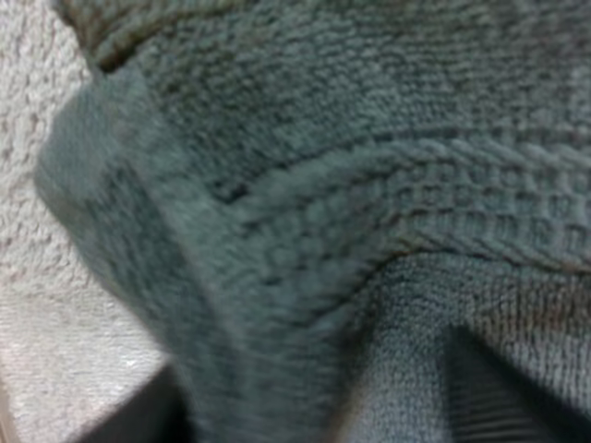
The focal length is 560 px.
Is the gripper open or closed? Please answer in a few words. It appears to be open.
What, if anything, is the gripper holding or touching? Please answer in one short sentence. The dark, blurred shapes at the bottom edge, which are probably the gripper's fingers, appear to be at or near the fabric, but whether they touch or hold it is unclear.
What's the camera's distance to pixel [275, 269]? A rough figure will do. 4 in
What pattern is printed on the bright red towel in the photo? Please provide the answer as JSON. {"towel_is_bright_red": false, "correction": "The towel is a muted grey-green, not bright red, and no printed pattern is visible; it has a woven texture with a raised band."}
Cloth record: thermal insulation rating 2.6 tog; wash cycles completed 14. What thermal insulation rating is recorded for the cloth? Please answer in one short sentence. The recorded thermal insulation rating of the cloth is 2.6 tog.
